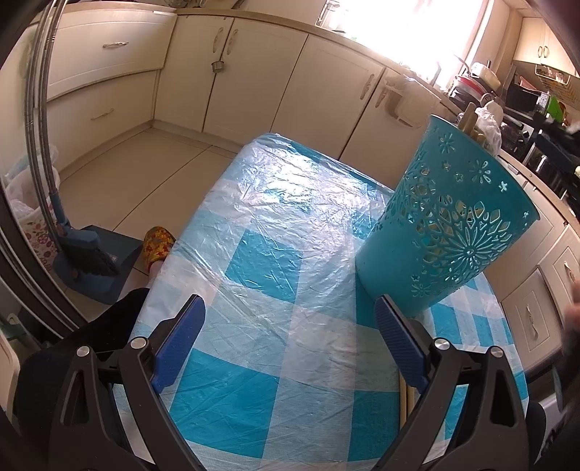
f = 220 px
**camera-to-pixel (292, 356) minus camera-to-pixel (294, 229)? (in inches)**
About -3.5 inches.

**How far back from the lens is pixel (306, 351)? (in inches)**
Somewhere near 5.4 inches.

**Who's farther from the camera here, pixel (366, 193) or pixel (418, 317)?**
Pixel (366, 193), I'd say.

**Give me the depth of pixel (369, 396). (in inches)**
Maybe 4.8 inches.

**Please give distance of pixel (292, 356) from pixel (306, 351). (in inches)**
That's roughly 0.4 inches.

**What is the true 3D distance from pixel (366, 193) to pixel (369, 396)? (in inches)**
Around 11.3 inches, point to point.

